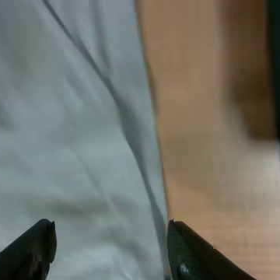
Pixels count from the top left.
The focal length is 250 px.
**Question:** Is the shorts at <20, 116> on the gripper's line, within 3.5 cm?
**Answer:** nope

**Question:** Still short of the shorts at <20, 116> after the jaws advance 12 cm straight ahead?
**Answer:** nope

